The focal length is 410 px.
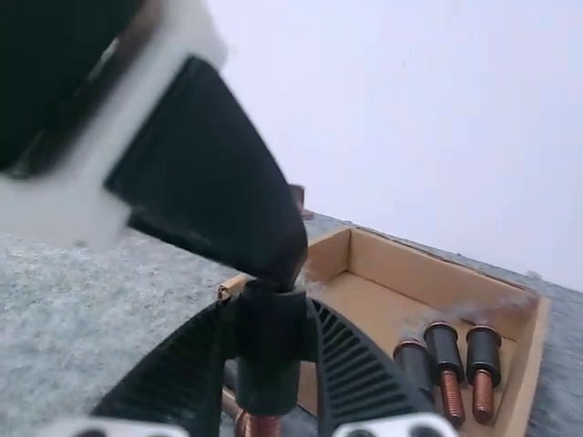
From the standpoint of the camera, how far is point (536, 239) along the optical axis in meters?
0.382

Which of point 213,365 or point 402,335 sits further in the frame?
point 402,335

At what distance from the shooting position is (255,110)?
502 millimetres

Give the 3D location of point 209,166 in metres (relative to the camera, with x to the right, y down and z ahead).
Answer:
(-0.017, -0.010, 0.075)

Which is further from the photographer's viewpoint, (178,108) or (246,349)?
(246,349)

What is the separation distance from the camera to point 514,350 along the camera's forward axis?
27.6cm

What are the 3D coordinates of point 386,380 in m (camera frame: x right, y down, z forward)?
(0.018, 0.033, 0.086)

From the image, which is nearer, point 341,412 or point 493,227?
point 341,412

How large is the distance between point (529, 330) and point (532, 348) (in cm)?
3.9

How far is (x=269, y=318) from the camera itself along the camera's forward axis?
4.41 inches

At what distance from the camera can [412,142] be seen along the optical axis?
41.8 centimetres

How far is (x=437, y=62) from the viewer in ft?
1.277

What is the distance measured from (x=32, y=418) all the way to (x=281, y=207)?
175 mm

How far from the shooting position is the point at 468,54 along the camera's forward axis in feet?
1.232

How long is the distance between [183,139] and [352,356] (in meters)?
0.060

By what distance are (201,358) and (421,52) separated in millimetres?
383

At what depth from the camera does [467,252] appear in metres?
0.416
